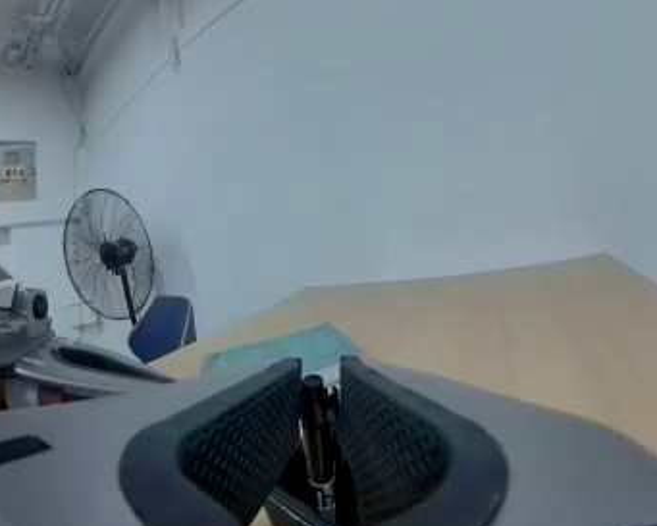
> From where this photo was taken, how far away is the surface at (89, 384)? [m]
0.132 m
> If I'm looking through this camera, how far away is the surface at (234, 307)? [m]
1.374 m
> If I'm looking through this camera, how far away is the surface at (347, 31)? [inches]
32.1 in
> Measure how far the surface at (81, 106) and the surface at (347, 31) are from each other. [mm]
2779 mm
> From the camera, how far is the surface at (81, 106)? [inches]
78.7 in
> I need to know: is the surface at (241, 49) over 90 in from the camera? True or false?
false
